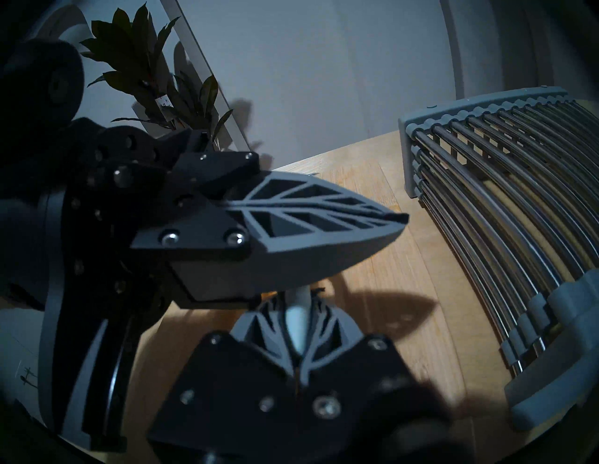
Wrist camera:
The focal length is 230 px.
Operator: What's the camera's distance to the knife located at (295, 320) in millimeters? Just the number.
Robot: 86
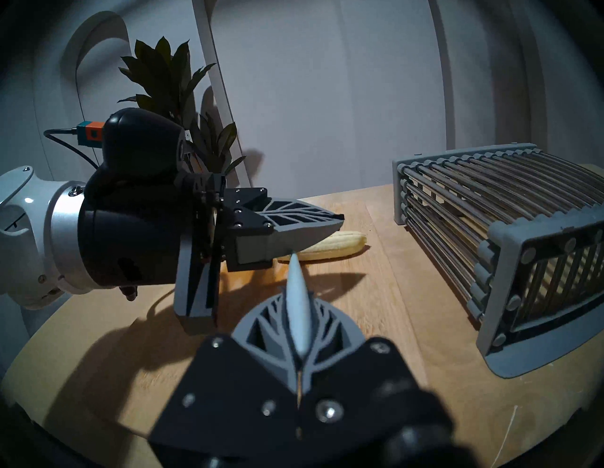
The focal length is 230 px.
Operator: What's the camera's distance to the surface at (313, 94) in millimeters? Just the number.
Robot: 1384
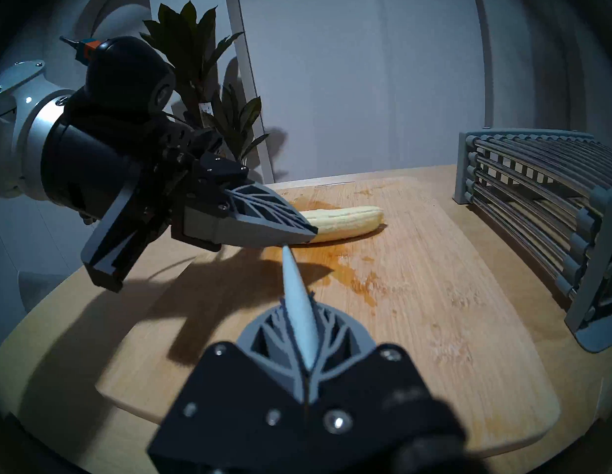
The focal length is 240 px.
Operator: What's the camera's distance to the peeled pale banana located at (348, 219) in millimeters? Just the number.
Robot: 210
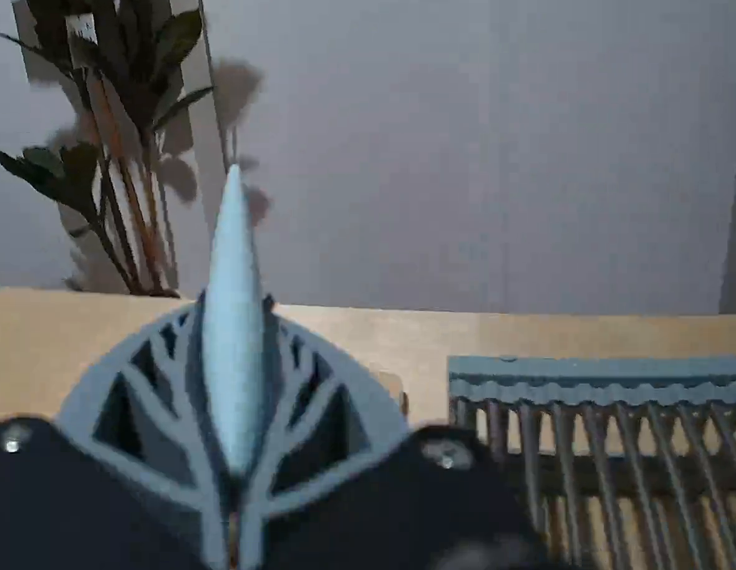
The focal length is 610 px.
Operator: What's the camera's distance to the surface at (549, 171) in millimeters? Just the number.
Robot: 1467
